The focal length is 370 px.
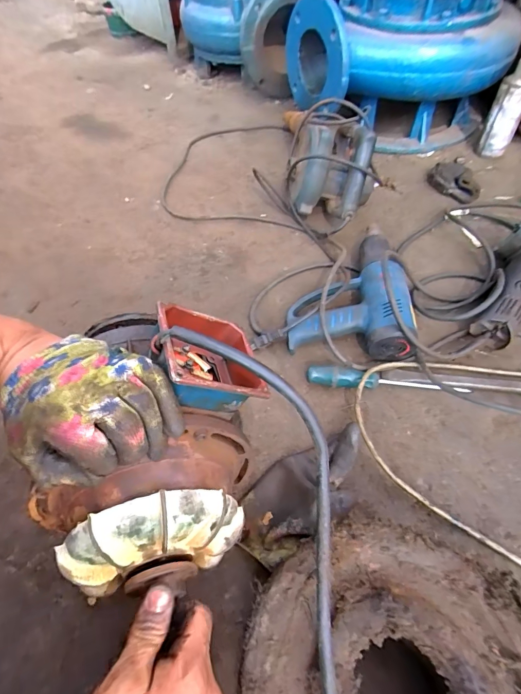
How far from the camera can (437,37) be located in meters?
0.70

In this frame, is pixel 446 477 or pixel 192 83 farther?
pixel 192 83

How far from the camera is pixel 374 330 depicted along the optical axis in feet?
1.69

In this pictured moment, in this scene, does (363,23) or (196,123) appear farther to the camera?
(196,123)

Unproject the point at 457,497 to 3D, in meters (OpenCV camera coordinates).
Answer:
(0.233, 0.177, 0.435)

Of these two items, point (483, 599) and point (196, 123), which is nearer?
point (483, 599)

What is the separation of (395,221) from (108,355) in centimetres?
63.8

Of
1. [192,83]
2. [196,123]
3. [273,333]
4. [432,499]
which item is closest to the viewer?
[432,499]

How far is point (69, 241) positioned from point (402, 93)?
0.75 m

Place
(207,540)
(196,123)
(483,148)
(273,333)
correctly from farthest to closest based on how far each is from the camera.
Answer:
(196,123)
(483,148)
(273,333)
(207,540)

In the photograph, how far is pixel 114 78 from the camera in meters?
1.20

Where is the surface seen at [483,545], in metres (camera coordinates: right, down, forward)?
(0.244, 0.218, 0.406)

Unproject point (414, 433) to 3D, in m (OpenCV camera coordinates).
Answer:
(0.201, 0.113, 0.482)

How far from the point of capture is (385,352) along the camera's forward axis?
1.744 ft

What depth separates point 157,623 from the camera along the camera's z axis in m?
0.27

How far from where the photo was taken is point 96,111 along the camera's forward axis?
1.09 meters

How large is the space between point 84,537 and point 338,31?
34.33 inches

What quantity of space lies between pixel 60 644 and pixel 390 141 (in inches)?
42.07

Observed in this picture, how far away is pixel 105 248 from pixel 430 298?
2.014 ft

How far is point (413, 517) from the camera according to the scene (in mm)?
428

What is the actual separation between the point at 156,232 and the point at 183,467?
1.881 ft

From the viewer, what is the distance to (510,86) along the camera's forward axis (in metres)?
0.72

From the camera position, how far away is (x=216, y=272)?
670 mm
